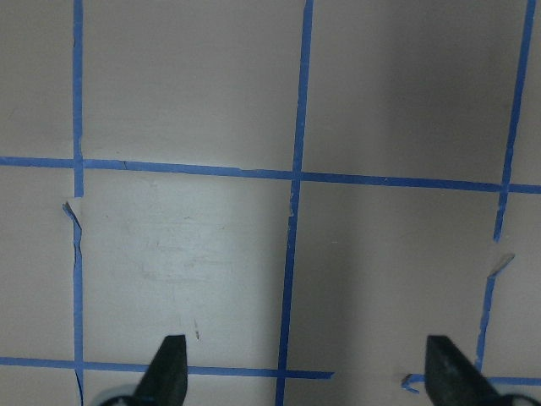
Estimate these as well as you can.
Question: Depth estimate for point (268, 317), please. Answer in a sentence.
Answer: The range from the camera to point (268, 317) is 465 mm.

Question: Taking 800 mm as the threshold, is point (9, 312) beyond it from the camera? Reply YES or NO.
Answer: NO

Question: What's the camera's distance to point (89, 285)? Answer in a sentence.
Answer: The depth of point (89, 285) is 452 mm.

Question: Depth estimate for point (308, 33), please. Answer in a sentence.
Answer: The depth of point (308, 33) is 421 mm.

Question: In this photo, does point (334, 255) lie less than 1100 mm from the point the shot was taken from? Reply YES or NO.
Answer: YES

